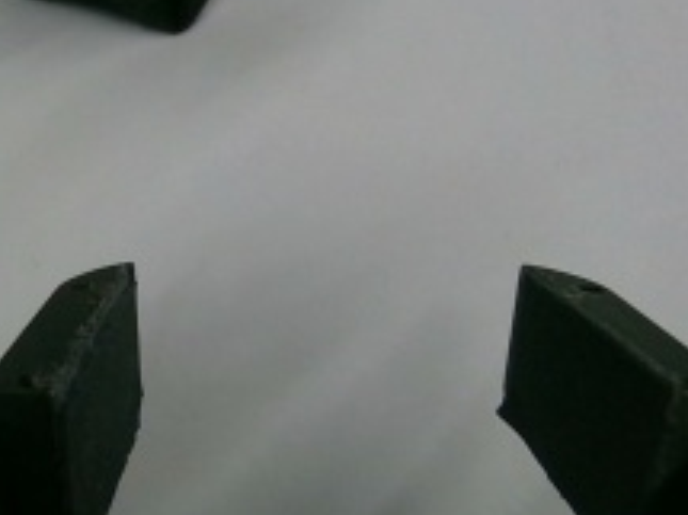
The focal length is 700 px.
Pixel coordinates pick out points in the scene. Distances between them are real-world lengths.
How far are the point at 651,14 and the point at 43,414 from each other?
0.208m

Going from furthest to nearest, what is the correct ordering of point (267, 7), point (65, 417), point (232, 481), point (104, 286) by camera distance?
1. point (267, 7)
2. point (232, 481)
3. point (104, 286)
4. point (65, 417)

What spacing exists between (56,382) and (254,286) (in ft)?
0.287

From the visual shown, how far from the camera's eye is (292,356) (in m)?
0.146

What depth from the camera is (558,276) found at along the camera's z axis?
0.099m

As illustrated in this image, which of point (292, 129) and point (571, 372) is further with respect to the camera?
point (292, 129)

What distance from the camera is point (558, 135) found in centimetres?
18.5

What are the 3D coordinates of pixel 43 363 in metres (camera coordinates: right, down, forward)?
(-0.031, 0.011, 0.070)

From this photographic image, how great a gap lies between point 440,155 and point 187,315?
0.246 ft

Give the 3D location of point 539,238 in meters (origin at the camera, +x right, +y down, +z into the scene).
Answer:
(0.045, -0.004, 0.168)

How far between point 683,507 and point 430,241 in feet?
0.310

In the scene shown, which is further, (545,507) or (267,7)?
(267,7)

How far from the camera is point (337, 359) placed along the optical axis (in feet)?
0.481

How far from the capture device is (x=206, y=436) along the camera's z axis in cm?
13.5

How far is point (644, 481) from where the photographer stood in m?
0.076

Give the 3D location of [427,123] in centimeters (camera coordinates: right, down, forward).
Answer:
(2.1, -3.4, 18.3)

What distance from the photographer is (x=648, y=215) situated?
175 mm

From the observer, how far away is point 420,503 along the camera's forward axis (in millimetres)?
134

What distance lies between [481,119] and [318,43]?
50 mm

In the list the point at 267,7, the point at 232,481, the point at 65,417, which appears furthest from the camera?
the point at 267,7

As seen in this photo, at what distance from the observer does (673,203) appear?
0.583ft

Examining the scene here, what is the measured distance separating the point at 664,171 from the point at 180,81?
12.5 centimetres

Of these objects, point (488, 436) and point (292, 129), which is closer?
point (488, 436)
